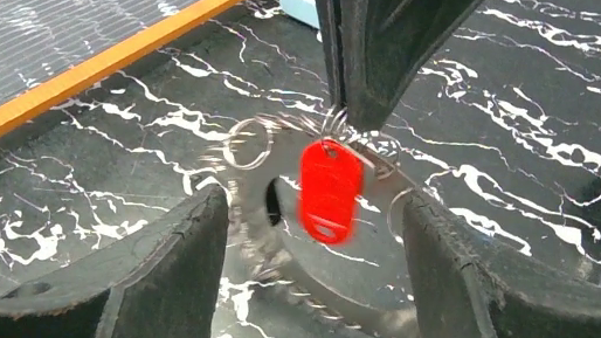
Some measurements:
> The red key sideways from the fingers: how far? Answer in centimeters.
0.5 cm right
> Determine the axial distance between the fingertips and the red key.
[A] 2.3 cm [B] 3.8 cm
[A]
